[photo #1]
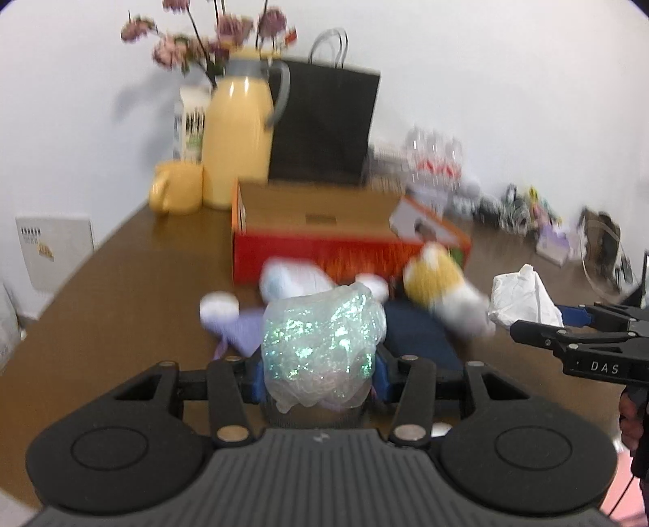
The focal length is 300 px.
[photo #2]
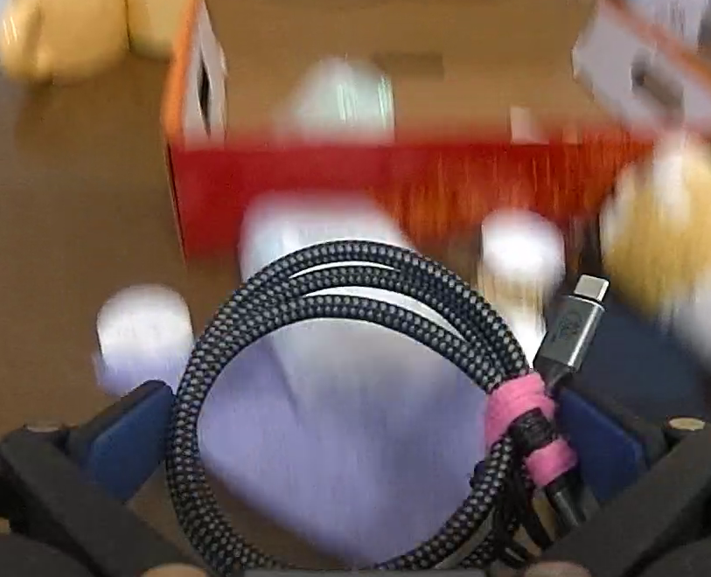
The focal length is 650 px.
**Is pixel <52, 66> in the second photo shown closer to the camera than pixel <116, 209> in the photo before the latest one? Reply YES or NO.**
YES.

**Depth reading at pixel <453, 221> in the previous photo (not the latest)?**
30.1 inches.

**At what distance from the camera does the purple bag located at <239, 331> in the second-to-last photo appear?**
9.8 inches.

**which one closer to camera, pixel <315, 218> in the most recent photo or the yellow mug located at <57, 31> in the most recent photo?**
Pixel <315, 218> in the most recent photo.

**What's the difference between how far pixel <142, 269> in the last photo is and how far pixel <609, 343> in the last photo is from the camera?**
2.3 inches.

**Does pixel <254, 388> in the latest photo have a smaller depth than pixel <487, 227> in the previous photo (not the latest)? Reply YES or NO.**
YES.

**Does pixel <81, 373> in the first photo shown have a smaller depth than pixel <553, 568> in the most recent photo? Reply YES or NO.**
NO.

